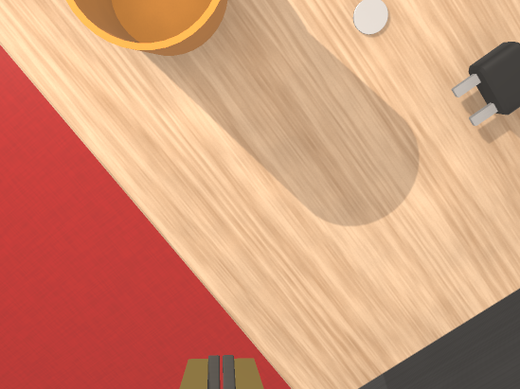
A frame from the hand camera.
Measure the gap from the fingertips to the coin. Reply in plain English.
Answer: Distance from the fingertips to the coin: 28.1 centimeters.
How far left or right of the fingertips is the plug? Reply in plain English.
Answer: The left/right gap between the gripper fingers and the plug measures 16.6 centimeters right.
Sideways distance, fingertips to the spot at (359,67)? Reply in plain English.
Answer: Laterally, the spot at (359,67) lies away from the gripper tips by 9.0 centimeters right.
